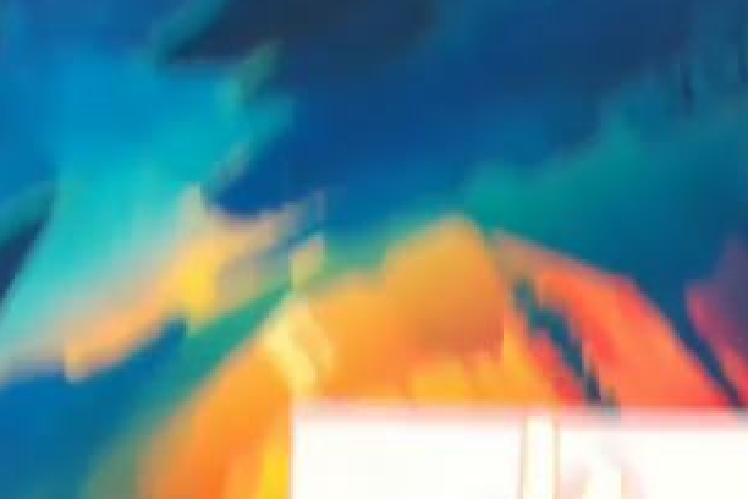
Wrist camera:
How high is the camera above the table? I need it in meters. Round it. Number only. 0.40
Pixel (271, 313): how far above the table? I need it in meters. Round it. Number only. 0.00
